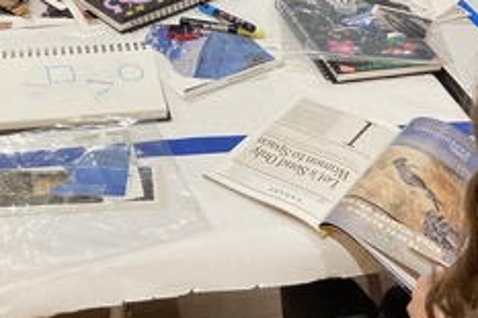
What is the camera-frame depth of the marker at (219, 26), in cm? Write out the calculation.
Edge pixels: (179, 19), (256, 32)
Physical span across the line of sight ~ 11.4 cm
Span in the image = sqrt((256 - 179)**2 + (32 - 19)**2) = 78 px
Focal length ~ 760 px
Distance = focal length * physical span / span in the image = 760 * 11.4 / 78 = 111.1 cm
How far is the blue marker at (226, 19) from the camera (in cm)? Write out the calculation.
Edge pixels: (197, 6), (264, 37)
Physical span across the line of sight ~ 10.8 cm
Span in the image = sqrt((264 - 197)**2 + (37 - 6)**2) = 74 px
Distance = focal length * physical span / span in the image = 760 * 10.8 / 74 = 110.9 cm
